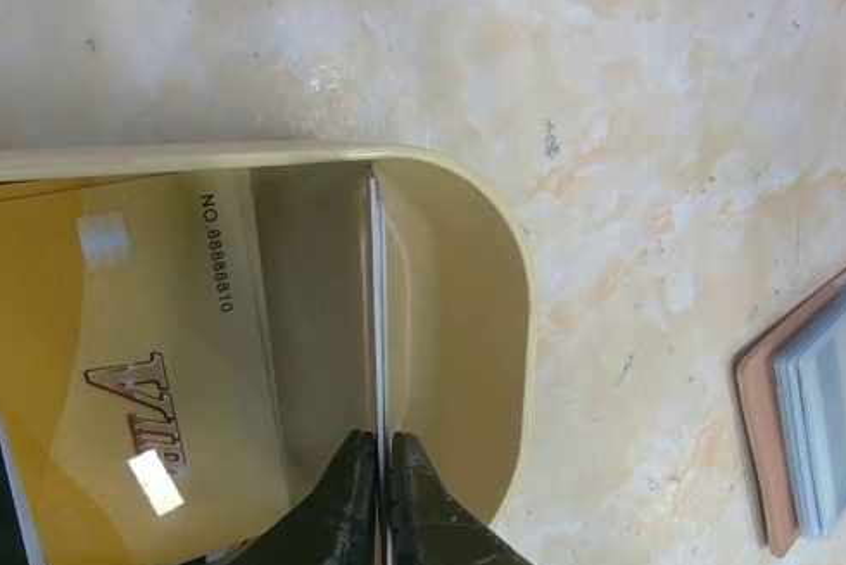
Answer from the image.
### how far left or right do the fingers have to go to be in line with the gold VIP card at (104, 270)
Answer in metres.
0.053 metres to the left

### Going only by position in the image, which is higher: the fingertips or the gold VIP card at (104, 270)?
the gold VIP card at (104, 270)

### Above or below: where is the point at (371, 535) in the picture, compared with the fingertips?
below

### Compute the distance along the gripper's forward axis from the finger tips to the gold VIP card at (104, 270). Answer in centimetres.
2.2 centimetres

